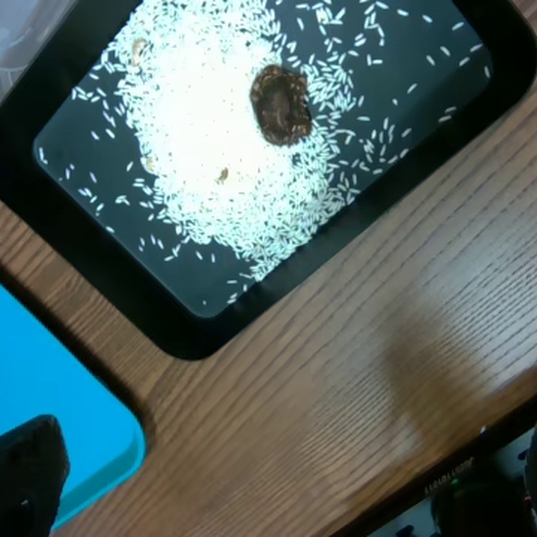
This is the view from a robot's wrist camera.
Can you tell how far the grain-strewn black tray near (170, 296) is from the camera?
340mm
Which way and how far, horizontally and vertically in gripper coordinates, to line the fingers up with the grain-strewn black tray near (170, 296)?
left by 88mm, down by 89mm
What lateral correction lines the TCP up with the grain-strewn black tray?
left by 88mm
